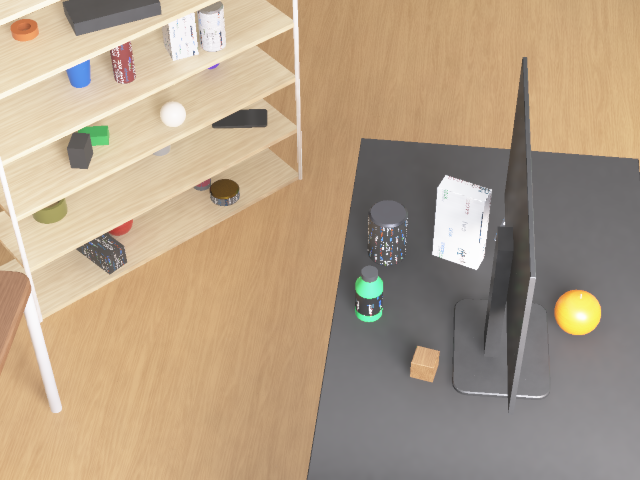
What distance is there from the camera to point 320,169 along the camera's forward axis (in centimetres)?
359.0

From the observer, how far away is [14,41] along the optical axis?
282.7cm

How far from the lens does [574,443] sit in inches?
80.46

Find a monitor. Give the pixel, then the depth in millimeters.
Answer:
[509, 290], 2022 millimeters

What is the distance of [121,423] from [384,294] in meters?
0.959

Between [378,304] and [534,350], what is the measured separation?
29.0cm

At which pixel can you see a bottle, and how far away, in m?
(369,295), 2.188 m

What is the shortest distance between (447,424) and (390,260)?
1.244 ft

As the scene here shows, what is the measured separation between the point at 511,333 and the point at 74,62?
4.346 feet

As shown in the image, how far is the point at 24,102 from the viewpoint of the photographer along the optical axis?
2.952 meters

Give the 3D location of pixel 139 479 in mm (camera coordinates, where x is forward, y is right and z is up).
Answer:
(2838, -419, -556)

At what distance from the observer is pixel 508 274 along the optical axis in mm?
2011

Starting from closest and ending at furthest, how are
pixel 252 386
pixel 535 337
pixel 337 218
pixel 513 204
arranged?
pixel 513 204, pixel 535 337, pixel 252 386, pixel 337 218

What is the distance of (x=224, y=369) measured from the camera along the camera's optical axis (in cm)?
306.5

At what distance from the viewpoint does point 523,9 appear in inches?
163.49

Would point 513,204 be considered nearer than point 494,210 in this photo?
Yes

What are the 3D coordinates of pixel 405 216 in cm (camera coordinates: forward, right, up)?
(227.6, 15.9, 4.4)

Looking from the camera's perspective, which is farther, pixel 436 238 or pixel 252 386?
pixel 252 386

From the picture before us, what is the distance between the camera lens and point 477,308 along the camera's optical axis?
2245mm
